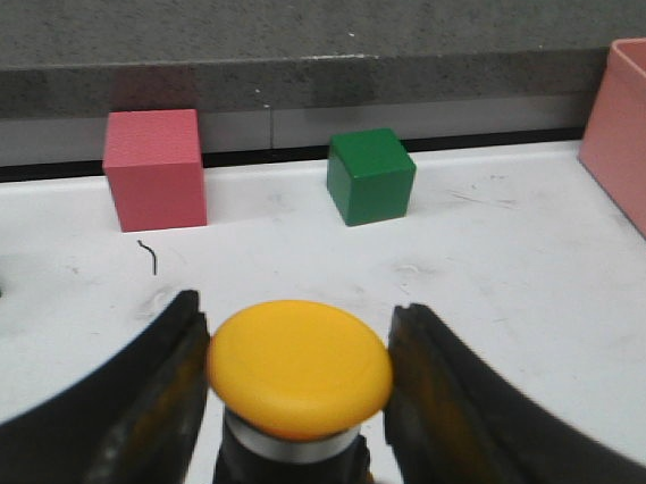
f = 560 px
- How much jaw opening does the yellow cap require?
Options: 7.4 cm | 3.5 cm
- 3.5 cm
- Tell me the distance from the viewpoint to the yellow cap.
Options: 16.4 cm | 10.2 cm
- 10.2 cm
